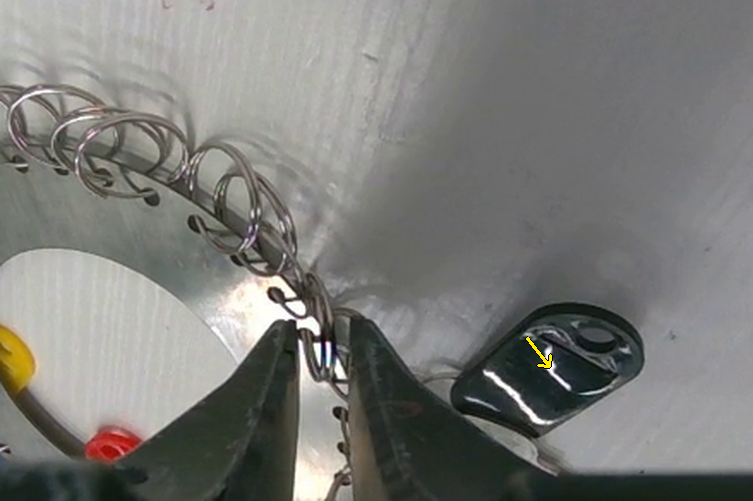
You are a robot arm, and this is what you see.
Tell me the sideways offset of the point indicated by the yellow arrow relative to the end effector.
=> right by 1.7 in
